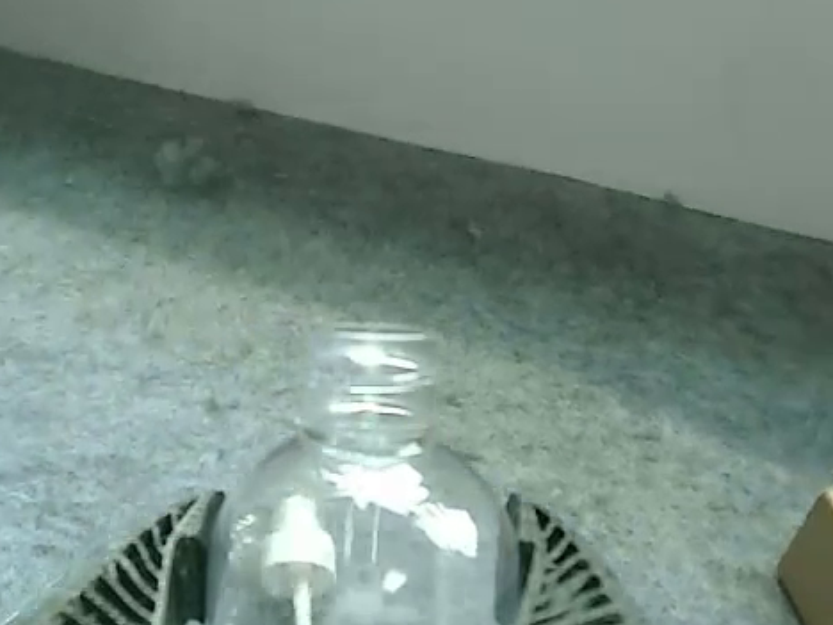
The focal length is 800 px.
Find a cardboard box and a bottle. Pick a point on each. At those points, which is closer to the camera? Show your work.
Cardboard box: at (821, 565), depth ≈ 23.4 cm
Bottle: at (362, 586), depth ≈ 10.7 cm
Depths: 10.7 < 23.4
Closer to the camera: bottle
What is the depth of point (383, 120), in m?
0.460
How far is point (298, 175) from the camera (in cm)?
43.1
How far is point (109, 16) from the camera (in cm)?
49.1
